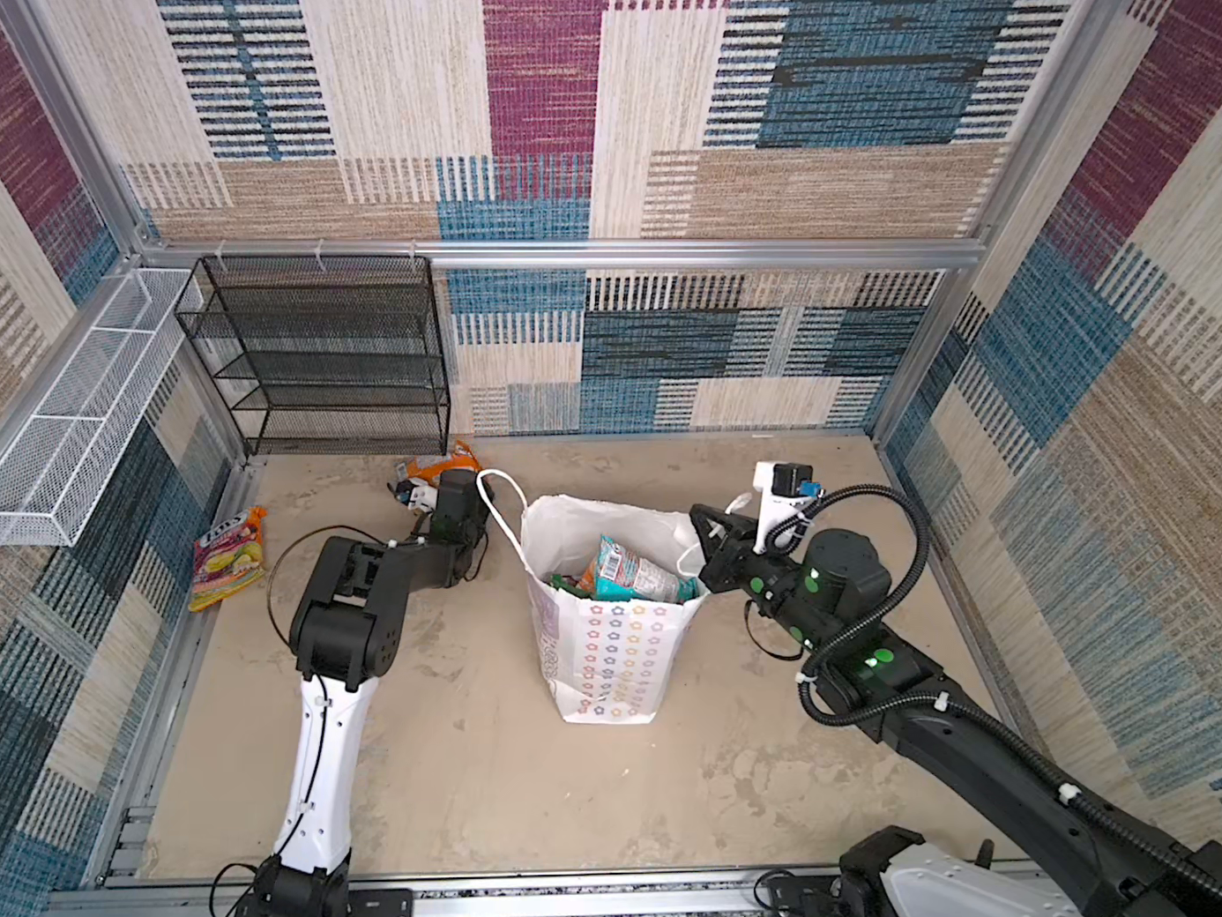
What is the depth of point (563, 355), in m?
1.152
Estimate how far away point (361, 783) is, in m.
0.848
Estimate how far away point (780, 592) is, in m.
0.659
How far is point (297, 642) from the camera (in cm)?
64.3
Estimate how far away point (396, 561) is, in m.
0.663
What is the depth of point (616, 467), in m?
1.199
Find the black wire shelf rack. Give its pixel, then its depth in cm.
(309, 354), 113.2 cm
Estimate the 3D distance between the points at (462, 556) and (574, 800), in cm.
33.9
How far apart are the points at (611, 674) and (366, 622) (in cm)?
32.2
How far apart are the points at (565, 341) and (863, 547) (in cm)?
67.1
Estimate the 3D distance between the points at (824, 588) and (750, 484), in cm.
13.9
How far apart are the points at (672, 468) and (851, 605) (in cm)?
65.0
